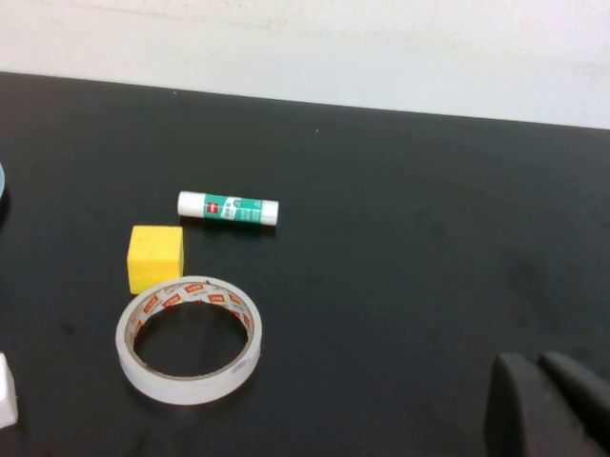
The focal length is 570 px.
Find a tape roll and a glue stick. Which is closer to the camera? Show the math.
Tape roll: pixel (164, 387), depth ≈ 36.5 cm
Glue stick: pixel (193, 205), depth ≈ 50.6 cm
Depths: 36.5 < 50.6
Closer: tape roll
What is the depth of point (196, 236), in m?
0.496
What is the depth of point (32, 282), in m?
0.438
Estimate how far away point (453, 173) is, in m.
0.611
